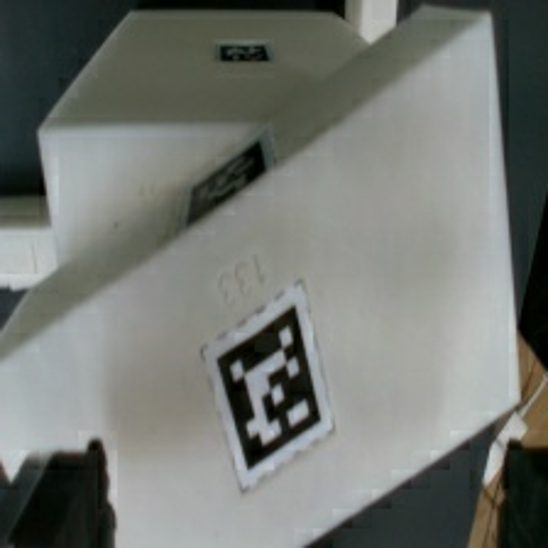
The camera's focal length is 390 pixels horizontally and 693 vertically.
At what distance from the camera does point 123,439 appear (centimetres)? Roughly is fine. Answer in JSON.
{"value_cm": 9}

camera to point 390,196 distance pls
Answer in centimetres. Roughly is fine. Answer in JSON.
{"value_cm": 9}

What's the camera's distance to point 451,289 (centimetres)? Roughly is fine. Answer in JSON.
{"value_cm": 9}

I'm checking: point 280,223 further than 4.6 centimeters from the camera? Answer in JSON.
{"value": true}

